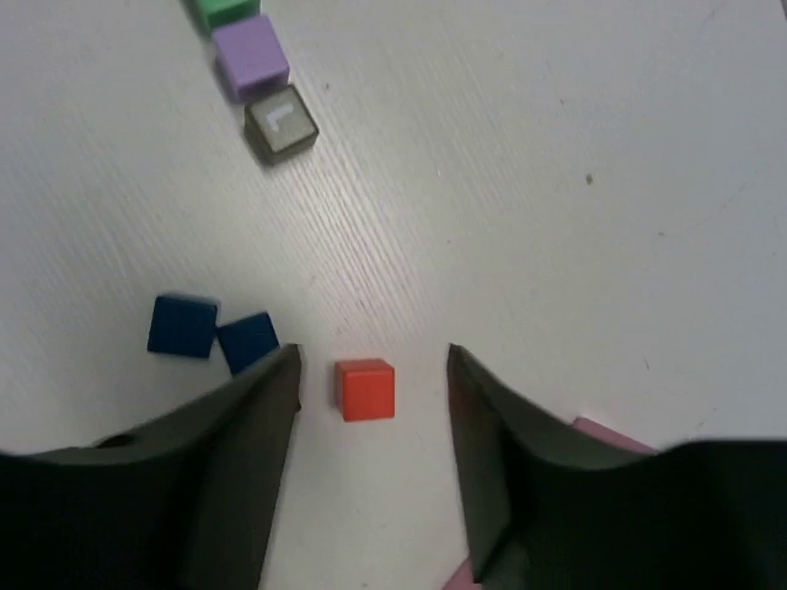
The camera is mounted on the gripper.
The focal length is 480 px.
the blue cube at (185, 320) left or right of hand ... left
the blue cube at (185, 320) offset from fingertips along pointing direction ... 6cm
